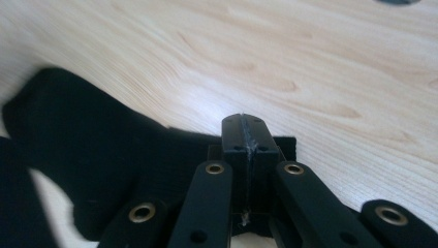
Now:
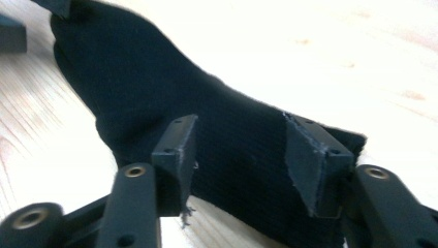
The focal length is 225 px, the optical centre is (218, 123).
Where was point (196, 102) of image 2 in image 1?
[147, 142]
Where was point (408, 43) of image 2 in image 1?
[347, 60]
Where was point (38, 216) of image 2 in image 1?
on the gripper
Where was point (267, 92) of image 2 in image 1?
[213, 124]
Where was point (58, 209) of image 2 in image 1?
on the gripper
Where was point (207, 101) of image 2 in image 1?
[156, 140]
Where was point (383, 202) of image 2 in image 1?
on the gripper
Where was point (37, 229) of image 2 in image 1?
on the gripper
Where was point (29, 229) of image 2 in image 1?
on the gripper
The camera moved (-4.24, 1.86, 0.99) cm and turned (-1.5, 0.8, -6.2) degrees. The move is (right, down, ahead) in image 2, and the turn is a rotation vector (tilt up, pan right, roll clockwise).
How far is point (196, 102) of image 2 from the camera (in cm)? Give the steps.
In image 1: (147, 142)
Lens distortion: small
Without the rotation = (147, 142) rotated by (1.5, -0.8, 6.2) degrees = (142, 128)
Parallax in x = 142 − 196 = -54 px
Pixels from centre = 142 − 218 = -76 px
Depth = (focal length × move right − pixels from centre × move ahead) ÷ parallax = (225 × (-4.24) − (-76) × 0.99) ÷ (-54) = (-954 − (-75.24)) ÷ (-54) = -878.76 ÷ (-54) = 16.3 cm
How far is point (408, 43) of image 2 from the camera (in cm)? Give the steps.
In image 1: (347, 60)
Lens distortion: small
Without the rotation = (347, 60) rotated by (1.5, -0.8, 6.2) degrees = (350, 68)
Parallax in x = 350 − 408 = -58 px
Pixels from centre = 350 − 218 = 132 px
Depth = (focal length × move right − pixels from centre × move ahead) ÷ parallax = (225 × (-4.24) − 132 × 0.99) ÷ (-58) = (-954 − 130.68) ÷ (-58) = -1084.68 ÷ (-58) = 18.7 cm
